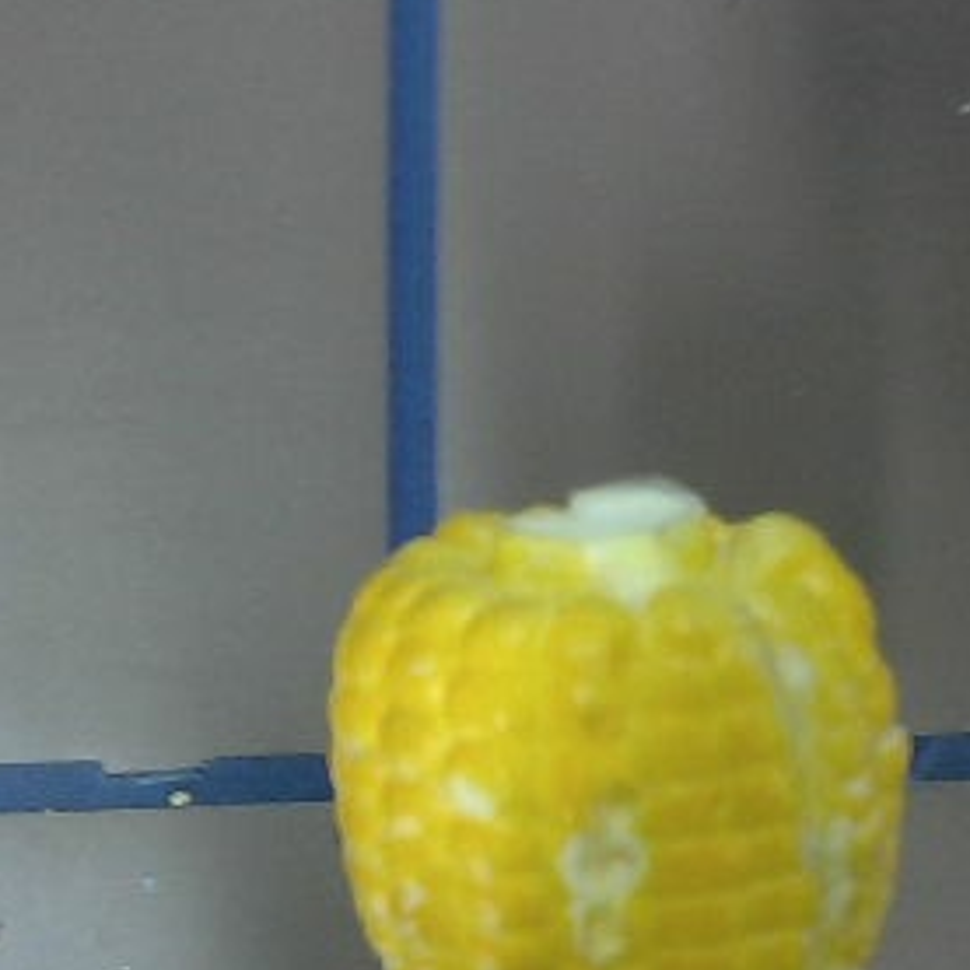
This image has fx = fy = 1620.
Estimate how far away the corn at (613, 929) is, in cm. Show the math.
Real size ~ 4.8 cm
Edge pixels: (365, 929), (877, 929)
Apparent size = 877 - 365 = 512 px
Distance from the camera = focal length * real size / apparent size = 1620 * 4.8 / 512 = 15.2 cm
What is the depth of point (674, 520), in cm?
15.5
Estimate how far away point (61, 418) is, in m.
0.318
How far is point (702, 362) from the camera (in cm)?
32.7
